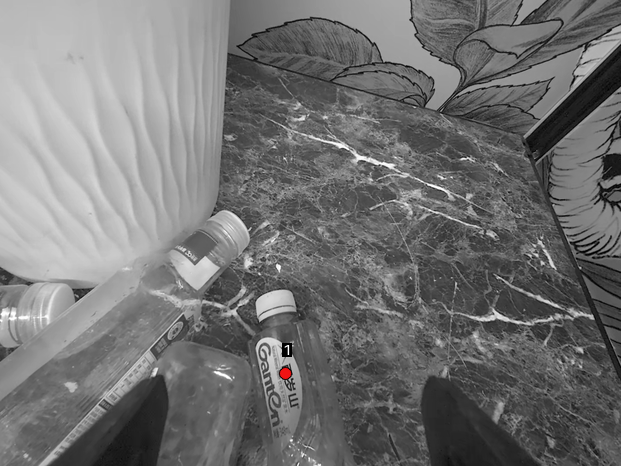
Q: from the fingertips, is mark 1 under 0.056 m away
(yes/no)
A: No
